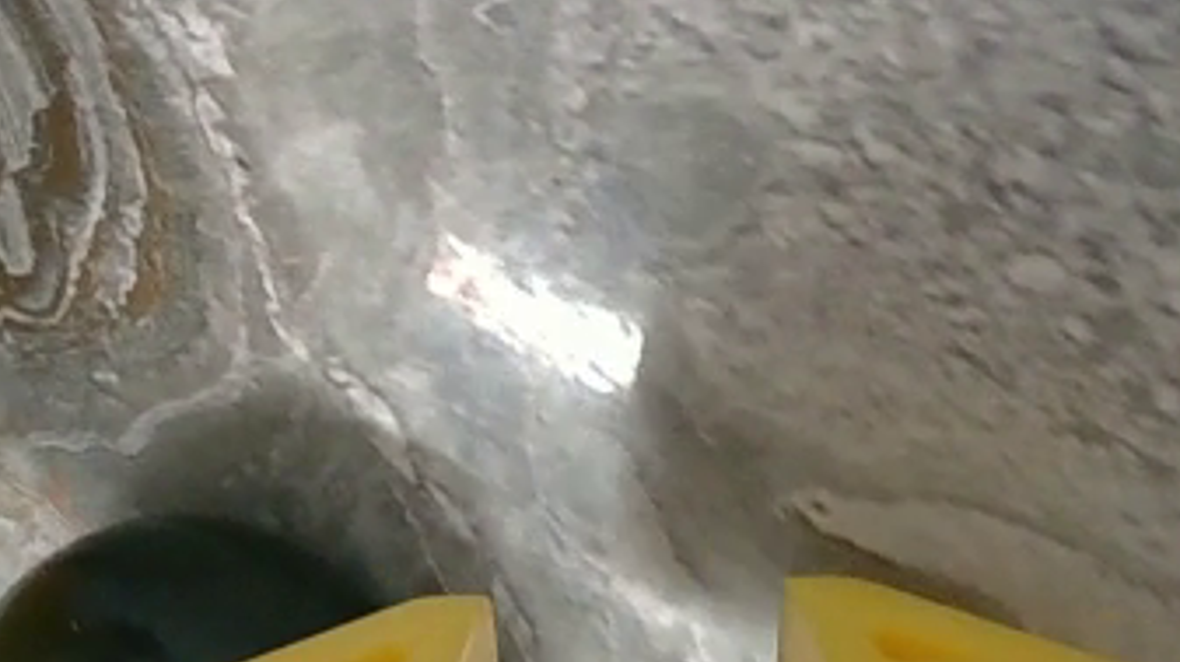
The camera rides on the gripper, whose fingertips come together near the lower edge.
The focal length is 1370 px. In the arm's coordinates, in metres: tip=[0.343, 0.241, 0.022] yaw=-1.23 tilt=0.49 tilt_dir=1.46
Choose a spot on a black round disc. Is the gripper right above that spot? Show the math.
Black round disc: pixel (162, 600)
Going straight down, the gripper lands at: (680, 592)
Error right in the picture ≈ -0.037 m
Error up in the picture ≈ -0.003 m
Picture right, in the arm's axes = (cos(yaw), sin(yaw)) = (cos(-1.23), sin(-1.23)) = (0.334, -0.942)
Picture up, in the arm's axes = (-sin(yaw), cos(yaw)) = (0.942, 0.334)
Move = error right * picture right + error up * picture up = -0.037 * (0.334, -0.942) + (-0.003) * (0.942, 0.334) = (-0.015, 0.034) m
Goal = tip + move = (0.343, 0.241) + (-0.015, 0.034) = (0.328, 0.275) m
Distance to move = sqrt((-0.015)^2 + 0.034^2) = 0.037 m
Lined up (within 0.02 m)? 0.037 >= 0.02, so no
